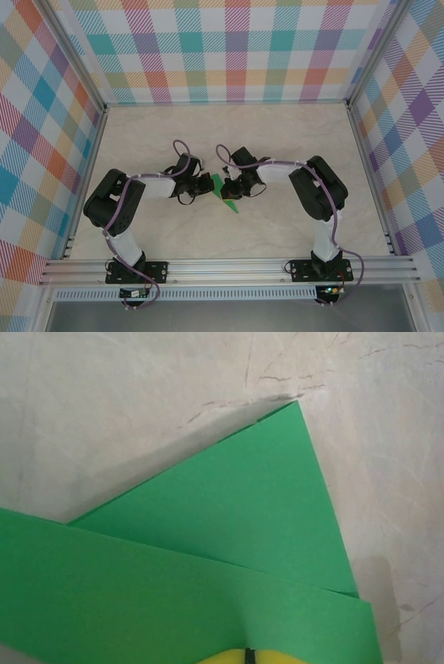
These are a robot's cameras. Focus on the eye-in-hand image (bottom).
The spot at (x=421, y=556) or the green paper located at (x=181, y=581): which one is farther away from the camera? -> the spot at (x=421, y=556)
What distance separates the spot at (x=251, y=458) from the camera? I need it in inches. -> 3.5 inches
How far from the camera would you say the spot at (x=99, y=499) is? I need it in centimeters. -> 7.3 centimeters
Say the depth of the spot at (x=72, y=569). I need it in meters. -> 0.069 meters
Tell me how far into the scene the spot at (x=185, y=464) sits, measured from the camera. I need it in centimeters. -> 8.1 centimeters
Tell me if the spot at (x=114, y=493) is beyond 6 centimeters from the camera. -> yes
